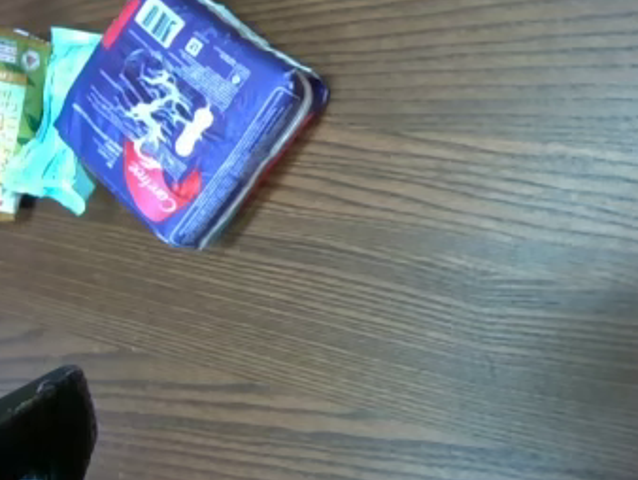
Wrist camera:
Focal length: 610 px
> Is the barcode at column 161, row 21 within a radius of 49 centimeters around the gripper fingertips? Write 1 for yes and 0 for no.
1
